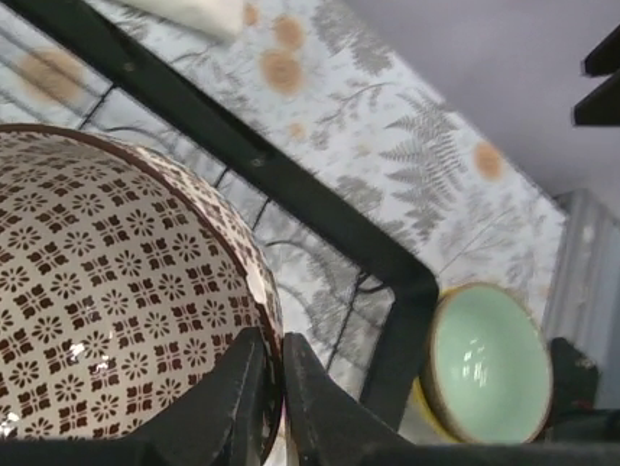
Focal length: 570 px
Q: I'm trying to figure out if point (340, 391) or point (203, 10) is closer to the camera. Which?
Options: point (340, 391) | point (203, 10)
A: point (340, 391)
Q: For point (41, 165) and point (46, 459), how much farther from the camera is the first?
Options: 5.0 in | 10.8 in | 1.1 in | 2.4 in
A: 5.0 in
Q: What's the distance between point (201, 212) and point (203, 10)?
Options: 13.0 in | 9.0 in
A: 13.0 in
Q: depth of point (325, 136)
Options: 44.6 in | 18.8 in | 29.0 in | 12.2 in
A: 18.8 in
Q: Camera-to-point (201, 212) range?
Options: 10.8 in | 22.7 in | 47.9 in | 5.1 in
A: 5.1 in
